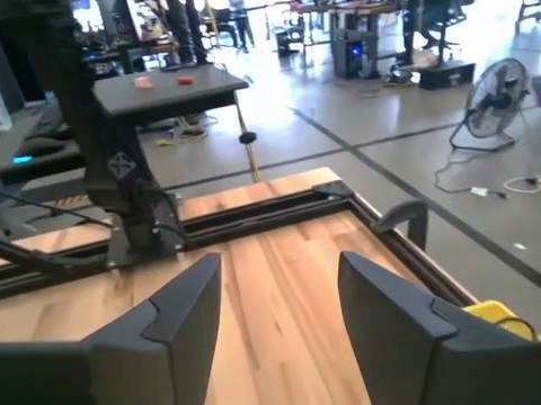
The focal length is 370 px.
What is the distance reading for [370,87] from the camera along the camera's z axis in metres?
4.48

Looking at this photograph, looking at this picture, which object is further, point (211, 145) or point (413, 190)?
point (211, 145)

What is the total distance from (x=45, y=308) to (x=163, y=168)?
2.72 meters

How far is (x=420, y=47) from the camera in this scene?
4427 mm

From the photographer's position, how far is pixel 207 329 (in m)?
0.08

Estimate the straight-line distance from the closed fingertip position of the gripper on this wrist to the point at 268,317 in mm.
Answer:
380

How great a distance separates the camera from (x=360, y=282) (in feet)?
0.30

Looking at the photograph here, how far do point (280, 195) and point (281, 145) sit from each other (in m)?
2.56

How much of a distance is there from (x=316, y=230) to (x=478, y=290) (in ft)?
4.21

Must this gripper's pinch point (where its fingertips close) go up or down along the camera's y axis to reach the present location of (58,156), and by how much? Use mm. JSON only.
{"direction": "up", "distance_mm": 138}

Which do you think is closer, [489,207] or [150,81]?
[150,81]

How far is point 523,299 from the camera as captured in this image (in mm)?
1508

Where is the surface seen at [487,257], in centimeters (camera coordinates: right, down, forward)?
(100.4, 25.5, 175.0)

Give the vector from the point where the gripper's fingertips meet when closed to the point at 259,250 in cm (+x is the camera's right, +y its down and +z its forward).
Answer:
(-2.2, 5.8, 48.1)

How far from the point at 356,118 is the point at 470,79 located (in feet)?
4.84

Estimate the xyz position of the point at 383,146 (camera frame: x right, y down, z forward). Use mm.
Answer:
(893, -442, 2963)

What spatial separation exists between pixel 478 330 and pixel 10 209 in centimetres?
299.6

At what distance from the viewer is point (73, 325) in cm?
48.6

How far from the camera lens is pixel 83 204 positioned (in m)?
2.65

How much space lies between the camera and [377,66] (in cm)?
479.9

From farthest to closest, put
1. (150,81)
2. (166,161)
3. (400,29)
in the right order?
(400,29) → (166,161) → (150,81)

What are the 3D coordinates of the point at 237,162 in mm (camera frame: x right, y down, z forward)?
(-283, -333, 3047)

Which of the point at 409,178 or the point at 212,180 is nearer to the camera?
the point at 409,178

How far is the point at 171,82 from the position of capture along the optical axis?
1.16m

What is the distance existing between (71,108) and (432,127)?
3.23m

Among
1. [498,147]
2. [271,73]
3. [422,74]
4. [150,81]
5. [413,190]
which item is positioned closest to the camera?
[150,81]

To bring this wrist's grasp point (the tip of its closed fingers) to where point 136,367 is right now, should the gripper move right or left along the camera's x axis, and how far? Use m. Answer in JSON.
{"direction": "left", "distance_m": 0.020}
